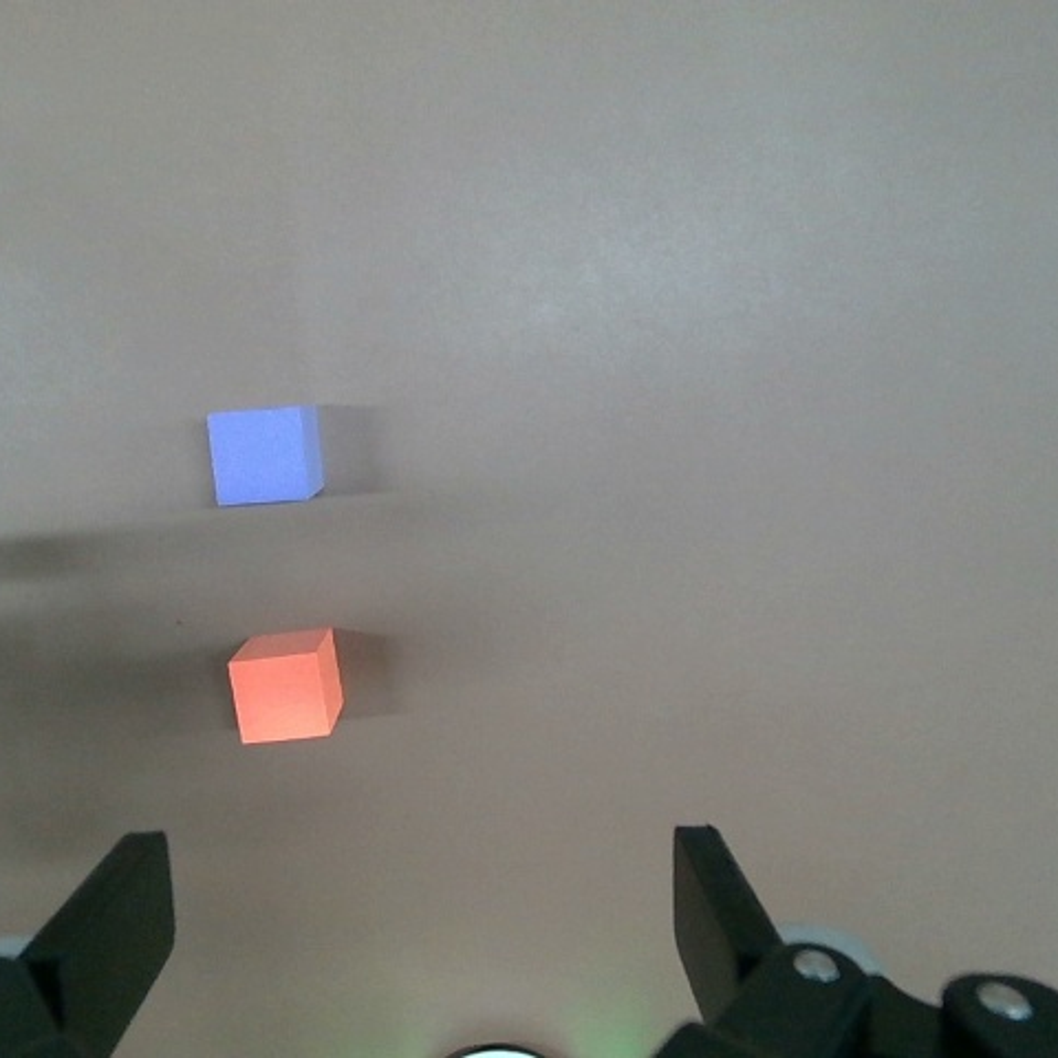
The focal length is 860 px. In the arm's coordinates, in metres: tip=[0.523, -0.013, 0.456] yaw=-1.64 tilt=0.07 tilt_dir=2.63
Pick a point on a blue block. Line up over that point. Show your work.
Blue block: pixel (265, 450)
Spot straight below the gripper: (475, 505)
Gap right in the image ≈ -0.133 m
Gap up in the image ≈ 0.046 m
Image right, in the arm's axes = (cos(yaw), sin(yaw)) = (cos(-1.64), sin(-1.64)) = (-0.069, -0.998)
Image up, in the arm's axes = (-sin(yaw), cos(yaw)) = (0.998, -0.069)
Move = gap right × image right + gap up × image up = -0.133 × (-0.069, -0.998) + 0.046 × (0.998, -0.069) = (0.055, 0.130) m
Target = tip + move = (0.523, -0.013) + (0.055, 0.130) = (0.578, 0.117) m
Distance to move = √(0.055² + 0.130²) = 0.141 m
Lined up before moving (within 0.02 m)? 0.141 ≥ 0.02, so no
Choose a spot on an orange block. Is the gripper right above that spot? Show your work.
Orange block: pixel (285, 677)
Spot straight below the gripper: (475, 505)
Gap right in the image ≈ -0.130 m
Gap up in the image ≈ -0.108 m
Image right, in the arm's axes = (cos(yaw), sin(yaw)) = (cos(-1.64), sin(-1.64)) = (-0.069, -0.998)
Image up, in the arm's axes = (-sin(yaw), cos(yaw)) = (0.998, -0.069)
Move = gap right × image right + gap up × image up = -0.130 × (-0.069, -0.998) + (-0.108) × (0.998, -0.069) = (-0.099, 0.137) m
Target = tip + move = (0.523, -0.013) + (-0.099, 0.137) = (0.424, 0.124) m
Distance to move = √((-0.099)² + 0.137²) = 0.169 m
Lined up (within 0.02 m)? 0.169 ≥ 0.02, so no
